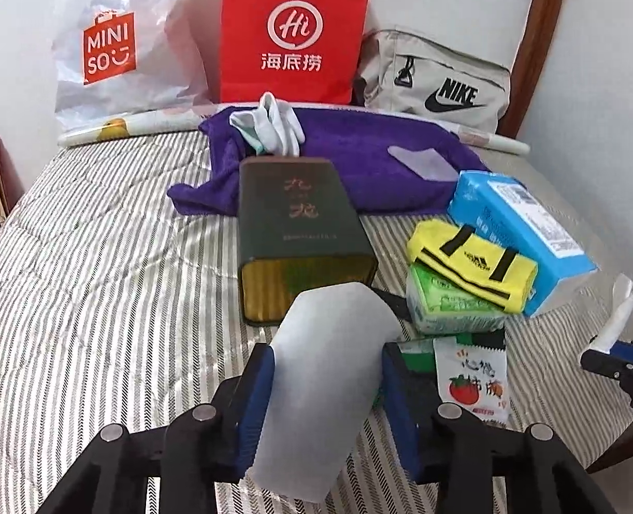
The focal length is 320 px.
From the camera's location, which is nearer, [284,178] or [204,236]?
[284,178]

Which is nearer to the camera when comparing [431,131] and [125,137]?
[125,137]

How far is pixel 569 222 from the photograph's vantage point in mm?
411

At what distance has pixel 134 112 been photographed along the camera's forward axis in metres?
0.376

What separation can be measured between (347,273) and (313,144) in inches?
10.78

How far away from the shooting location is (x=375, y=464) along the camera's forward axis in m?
0.148

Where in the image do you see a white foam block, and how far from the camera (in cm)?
(326, 377), 10.7 cm

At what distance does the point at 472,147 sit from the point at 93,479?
66.0 cm

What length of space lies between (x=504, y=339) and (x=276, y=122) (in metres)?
0.307

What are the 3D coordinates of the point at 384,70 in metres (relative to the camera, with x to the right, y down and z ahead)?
(0.118, -0.335, 0.489)

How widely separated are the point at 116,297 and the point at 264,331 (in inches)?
4.62

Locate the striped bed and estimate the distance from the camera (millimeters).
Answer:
[72,325], 178 millimeters

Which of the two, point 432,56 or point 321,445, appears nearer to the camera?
point 321,445

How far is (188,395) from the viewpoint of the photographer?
0.164 metres

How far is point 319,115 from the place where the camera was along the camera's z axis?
1.411 ft

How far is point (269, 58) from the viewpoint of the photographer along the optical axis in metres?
0.429

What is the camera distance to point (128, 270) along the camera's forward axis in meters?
0.223

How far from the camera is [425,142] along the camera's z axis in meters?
0.460

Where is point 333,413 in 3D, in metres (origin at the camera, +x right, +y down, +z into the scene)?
(0.006, 0.057, 0.106)
